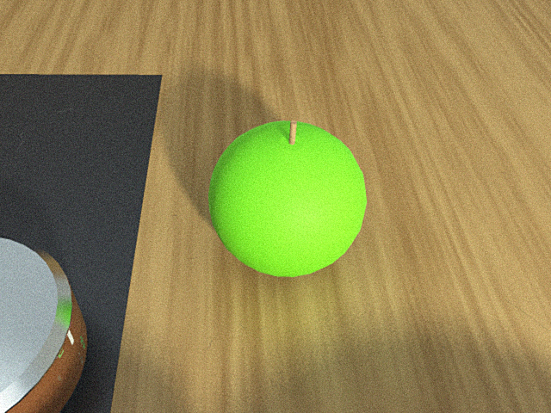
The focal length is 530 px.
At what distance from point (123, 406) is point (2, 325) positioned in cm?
5.3

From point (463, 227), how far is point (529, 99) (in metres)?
0.137

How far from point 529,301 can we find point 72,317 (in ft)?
0.641

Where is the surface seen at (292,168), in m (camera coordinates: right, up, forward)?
(0.006, 0.015, 0.204)

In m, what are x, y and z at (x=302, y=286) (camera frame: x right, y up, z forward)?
(0.012, -0.036, 0.242)

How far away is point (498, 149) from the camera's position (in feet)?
1.035

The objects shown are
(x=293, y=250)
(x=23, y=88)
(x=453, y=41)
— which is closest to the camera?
(x=293, y=250)

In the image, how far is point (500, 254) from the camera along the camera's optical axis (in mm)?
260

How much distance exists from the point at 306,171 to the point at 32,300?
11.0 centimetres

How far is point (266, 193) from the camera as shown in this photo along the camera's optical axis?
0.202 metres

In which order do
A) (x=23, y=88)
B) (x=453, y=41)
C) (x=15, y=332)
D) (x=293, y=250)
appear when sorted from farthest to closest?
(x=453, y=41)
(x=23, y=88)
(x=293, y=250)
(x=15, y=332)

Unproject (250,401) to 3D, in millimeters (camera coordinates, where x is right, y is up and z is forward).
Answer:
(-10, -75, 204)

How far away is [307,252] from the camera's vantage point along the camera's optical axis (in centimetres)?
20.9

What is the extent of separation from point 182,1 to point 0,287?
0.306 metres

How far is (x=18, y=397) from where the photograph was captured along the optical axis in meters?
0.169

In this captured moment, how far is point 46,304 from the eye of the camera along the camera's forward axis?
0.620 feet

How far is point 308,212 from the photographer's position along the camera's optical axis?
202 mm

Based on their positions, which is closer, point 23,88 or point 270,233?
point 270,233

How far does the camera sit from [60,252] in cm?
24.9

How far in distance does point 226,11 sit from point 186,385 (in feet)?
1.008

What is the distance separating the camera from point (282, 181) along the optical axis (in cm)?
20.2

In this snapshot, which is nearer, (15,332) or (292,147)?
(15,332)
